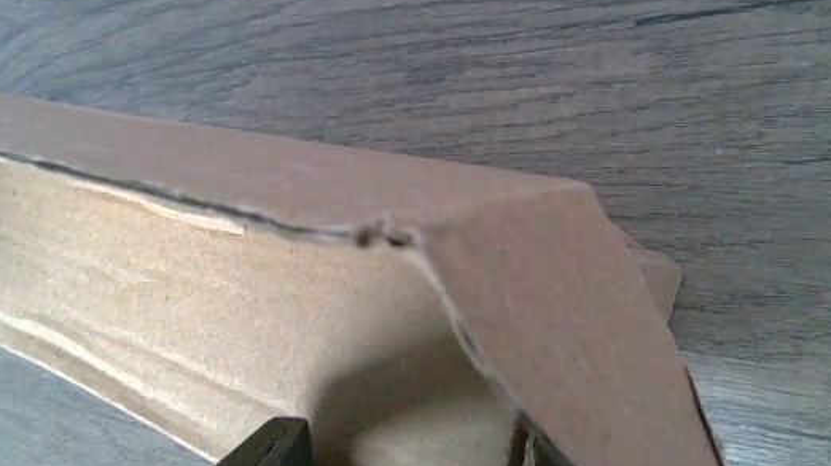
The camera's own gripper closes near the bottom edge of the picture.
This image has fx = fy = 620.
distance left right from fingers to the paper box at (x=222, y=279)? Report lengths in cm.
3.8 centimeters to the left, more or less.
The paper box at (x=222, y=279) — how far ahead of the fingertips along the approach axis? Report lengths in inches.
About 0.8 inches along the axis.
